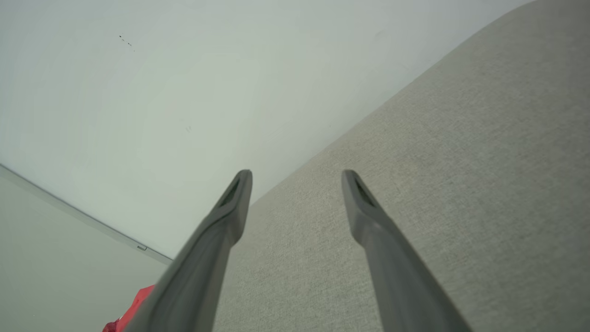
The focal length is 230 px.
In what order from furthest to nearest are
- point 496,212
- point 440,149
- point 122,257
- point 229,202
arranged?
point 122,257 → point 440,149 → point 496,212 → point 229,202

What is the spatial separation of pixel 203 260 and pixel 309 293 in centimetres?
22.0

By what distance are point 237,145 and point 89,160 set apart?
0.548 metres

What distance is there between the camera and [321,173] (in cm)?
40.8

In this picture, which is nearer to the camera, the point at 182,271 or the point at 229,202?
the point at 182,271

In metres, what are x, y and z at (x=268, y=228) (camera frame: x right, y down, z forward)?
(-0.046, 0.119, 0.411)

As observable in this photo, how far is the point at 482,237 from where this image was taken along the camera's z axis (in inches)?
6.59

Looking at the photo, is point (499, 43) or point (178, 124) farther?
point (178, 124)

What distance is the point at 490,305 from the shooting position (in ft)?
0.461

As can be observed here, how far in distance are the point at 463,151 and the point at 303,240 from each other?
21.8 cm

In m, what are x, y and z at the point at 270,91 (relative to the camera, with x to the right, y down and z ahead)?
(-0.062, -0.193, 0.604)

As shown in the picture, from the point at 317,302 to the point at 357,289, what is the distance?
5.0cm

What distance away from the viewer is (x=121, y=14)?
0.520m

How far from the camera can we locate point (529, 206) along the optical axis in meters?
0.157

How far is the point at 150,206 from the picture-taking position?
86.5 centimetres

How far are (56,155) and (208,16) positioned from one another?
0.760 meters

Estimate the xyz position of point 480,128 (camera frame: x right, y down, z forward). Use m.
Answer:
(0.196, -0.036, 0.227)

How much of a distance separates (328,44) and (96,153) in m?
0.830

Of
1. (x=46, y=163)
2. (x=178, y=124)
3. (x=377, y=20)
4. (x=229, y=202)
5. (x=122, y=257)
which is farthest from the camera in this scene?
(x=122, y=257)

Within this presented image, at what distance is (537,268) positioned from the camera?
0.441 ft

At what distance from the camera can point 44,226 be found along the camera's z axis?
0.785 meters

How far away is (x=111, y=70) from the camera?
23.58 inches
